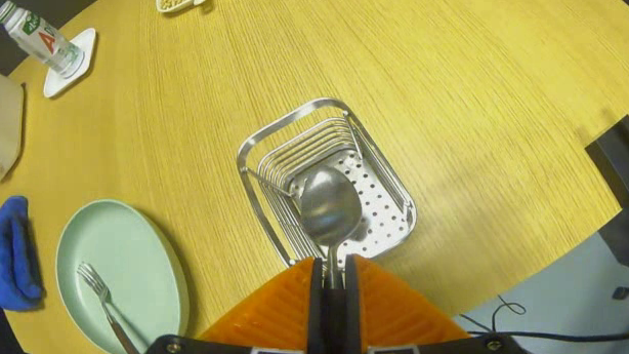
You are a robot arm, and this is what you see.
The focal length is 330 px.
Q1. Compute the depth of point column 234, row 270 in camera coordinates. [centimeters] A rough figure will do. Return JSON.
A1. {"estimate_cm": 29}

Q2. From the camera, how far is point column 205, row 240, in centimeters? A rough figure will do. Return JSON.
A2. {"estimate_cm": 31}

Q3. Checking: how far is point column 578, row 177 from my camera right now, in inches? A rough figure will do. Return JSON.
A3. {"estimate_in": 9}

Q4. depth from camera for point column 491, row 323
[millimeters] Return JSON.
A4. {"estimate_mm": 855}

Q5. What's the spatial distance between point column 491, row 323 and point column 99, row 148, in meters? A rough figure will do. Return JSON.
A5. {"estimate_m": 1.14}

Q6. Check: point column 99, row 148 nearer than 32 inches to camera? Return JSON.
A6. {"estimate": true}

